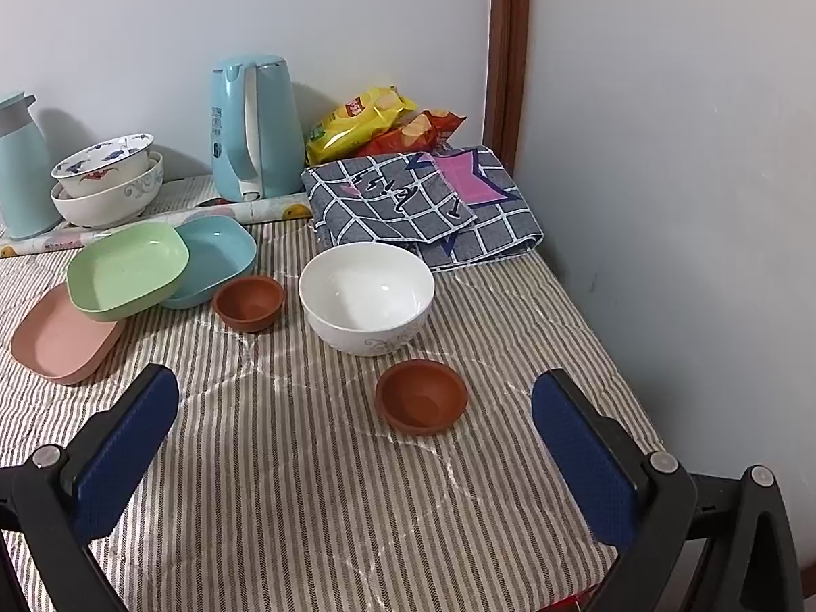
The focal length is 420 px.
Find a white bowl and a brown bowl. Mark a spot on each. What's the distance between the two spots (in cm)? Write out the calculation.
White bowl: pixel (367, 295), depth ≈ 41.2 cm
Brown bowl: pixel (420, 396), depth ≈ 33.3 cm
Difference in the image plane ≈ 8.9 cm
Depth difference = 41.2 - 33.3 = 7.9 cm
Total distance = √(difference in the image plane² + depth difference²) = √(8.9² + 7.9²) = 11.9 cm
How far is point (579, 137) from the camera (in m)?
0.53
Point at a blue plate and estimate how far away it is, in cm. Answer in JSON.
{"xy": [221, 249], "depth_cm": 50.3}
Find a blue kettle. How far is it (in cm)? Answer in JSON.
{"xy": [259, 145], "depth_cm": 53.9}
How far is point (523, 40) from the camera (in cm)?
60.8
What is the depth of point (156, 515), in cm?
24.4
